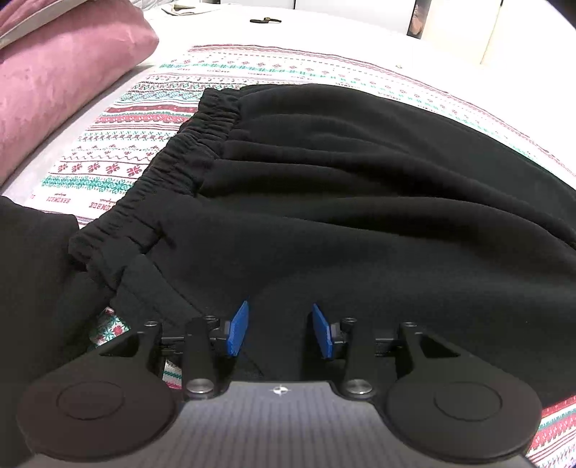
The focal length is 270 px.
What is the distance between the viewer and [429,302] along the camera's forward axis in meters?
0.145

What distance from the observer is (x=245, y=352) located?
0.436 feet

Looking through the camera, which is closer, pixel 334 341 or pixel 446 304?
pixel 334 341

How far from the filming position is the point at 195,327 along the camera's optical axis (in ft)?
0.306

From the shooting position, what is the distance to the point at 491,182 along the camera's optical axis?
22.9 cm

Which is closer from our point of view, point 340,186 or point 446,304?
point 446,304

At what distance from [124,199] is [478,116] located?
61.1 cm

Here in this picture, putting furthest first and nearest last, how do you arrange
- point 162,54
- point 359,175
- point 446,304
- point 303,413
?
1. point 162,54
2. point 359,175
3. point 446,304
4. point 303,413

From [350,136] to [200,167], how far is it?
13.7cm

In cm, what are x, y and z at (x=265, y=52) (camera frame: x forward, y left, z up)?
(42.8, 2.9, 38.3)

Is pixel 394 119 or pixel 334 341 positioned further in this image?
pixel 394 119

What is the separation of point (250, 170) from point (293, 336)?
122 millimetres

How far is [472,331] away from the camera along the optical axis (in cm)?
13.7

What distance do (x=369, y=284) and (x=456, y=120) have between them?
39.3cm

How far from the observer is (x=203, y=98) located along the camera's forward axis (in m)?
0.236

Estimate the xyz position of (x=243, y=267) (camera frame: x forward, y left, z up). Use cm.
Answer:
(15.5, 2.2, -1.4)

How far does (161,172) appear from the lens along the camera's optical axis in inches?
7.28

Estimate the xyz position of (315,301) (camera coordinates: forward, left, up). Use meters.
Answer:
(0.147, -0.020, -0.032)

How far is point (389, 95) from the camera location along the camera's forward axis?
35.0cm

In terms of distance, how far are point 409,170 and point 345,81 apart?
25.9 cm

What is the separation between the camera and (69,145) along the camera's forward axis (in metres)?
0.246

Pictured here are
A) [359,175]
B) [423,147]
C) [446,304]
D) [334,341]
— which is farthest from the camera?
[423,147]

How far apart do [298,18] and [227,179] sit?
1.009 meters
